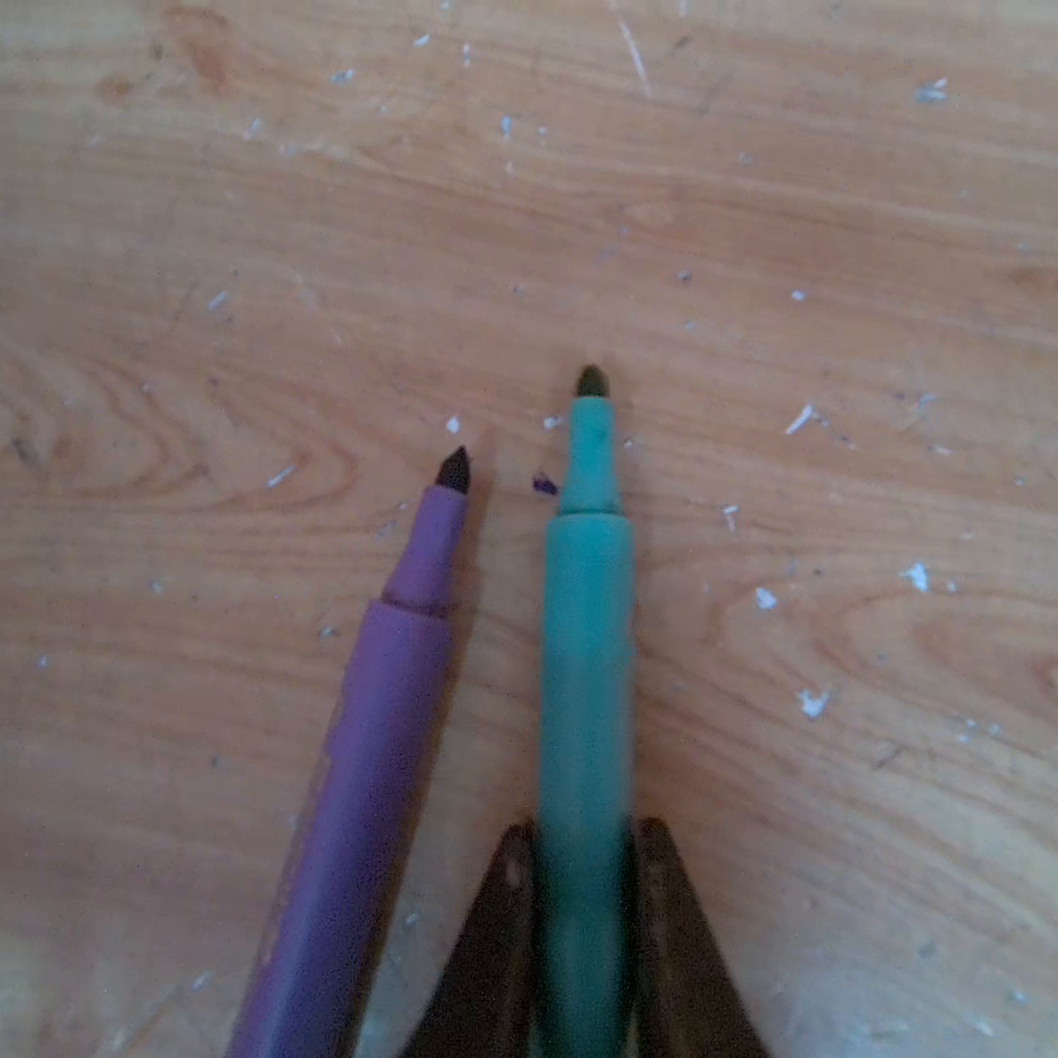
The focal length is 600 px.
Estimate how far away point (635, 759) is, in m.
0.102
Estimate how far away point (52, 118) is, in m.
0.128
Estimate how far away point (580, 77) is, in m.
0.126
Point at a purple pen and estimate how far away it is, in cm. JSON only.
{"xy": [294, 1030], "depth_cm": 8.6}
